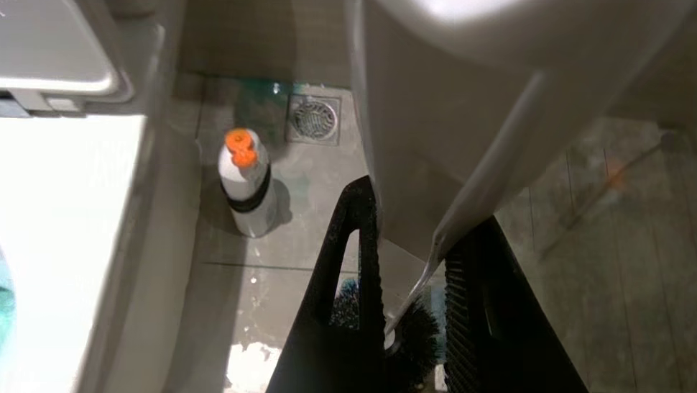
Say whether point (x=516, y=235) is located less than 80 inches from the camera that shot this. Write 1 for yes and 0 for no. 1
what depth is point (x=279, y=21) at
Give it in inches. approximately 29.5 inches
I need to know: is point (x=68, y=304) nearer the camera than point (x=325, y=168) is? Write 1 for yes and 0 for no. 1
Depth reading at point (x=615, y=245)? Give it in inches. approximately 32.5 inches
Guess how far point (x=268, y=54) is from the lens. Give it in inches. approximately 32.6 inches
